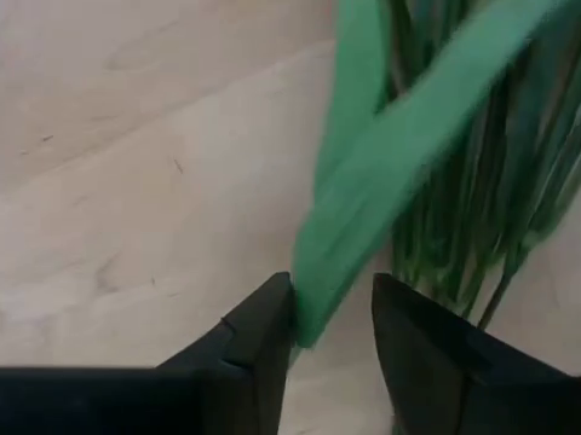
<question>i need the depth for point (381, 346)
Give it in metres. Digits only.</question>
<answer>0.092</answer>
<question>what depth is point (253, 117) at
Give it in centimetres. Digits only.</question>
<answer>11.3</answer>
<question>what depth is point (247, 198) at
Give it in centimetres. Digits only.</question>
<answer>11.7</answer>
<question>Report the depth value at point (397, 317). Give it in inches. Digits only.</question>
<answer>3.2</answer>
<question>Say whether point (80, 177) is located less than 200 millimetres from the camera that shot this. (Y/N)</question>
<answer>Y.</answer>
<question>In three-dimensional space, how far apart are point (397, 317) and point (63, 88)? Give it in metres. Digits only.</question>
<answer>0.122</answer>
